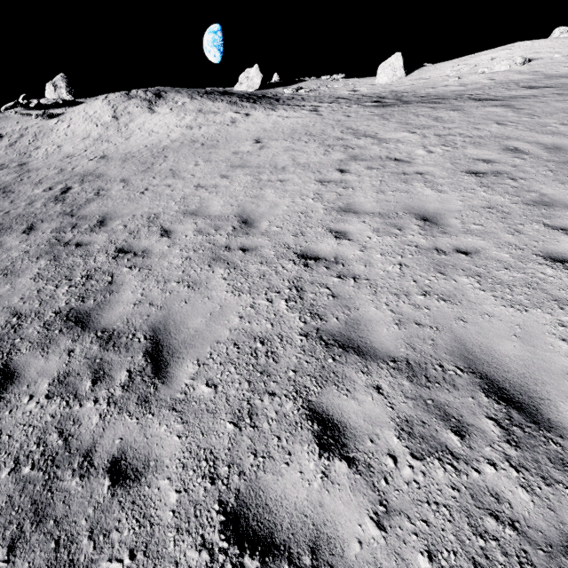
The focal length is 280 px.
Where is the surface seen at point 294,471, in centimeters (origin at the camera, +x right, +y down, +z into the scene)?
(9, 171, 259)

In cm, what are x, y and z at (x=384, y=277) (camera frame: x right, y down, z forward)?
(169, -11, 476)

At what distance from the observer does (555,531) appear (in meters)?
2.14

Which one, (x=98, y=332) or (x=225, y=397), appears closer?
(x=225, y=397)

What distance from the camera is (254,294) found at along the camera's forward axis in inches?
185

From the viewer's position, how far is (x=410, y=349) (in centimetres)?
357

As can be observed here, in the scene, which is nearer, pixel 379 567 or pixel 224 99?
pixel 379 567

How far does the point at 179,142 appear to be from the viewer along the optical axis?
15578mm

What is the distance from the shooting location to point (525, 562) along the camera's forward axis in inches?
79.5

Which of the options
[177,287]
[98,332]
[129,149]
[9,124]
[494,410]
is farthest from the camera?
[9,124]

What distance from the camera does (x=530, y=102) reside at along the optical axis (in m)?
13.2

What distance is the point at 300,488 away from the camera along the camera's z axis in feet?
8.13

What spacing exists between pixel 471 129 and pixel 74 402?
14.4 metres

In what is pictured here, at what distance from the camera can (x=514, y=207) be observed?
20.0 ft

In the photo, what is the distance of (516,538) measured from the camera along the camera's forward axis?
212cm

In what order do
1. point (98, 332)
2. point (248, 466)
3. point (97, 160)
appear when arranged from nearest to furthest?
point (248, 466), point (98, 332), point (97, 160)

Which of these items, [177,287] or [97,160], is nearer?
[177,287]

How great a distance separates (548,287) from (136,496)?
5.73m

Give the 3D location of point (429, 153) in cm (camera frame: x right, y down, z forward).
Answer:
(486, -433, 945)

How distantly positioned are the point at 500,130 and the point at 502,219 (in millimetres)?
7210

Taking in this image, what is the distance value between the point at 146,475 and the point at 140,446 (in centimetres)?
31

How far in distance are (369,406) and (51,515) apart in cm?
306

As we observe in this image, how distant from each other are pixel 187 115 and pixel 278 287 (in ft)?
70.0
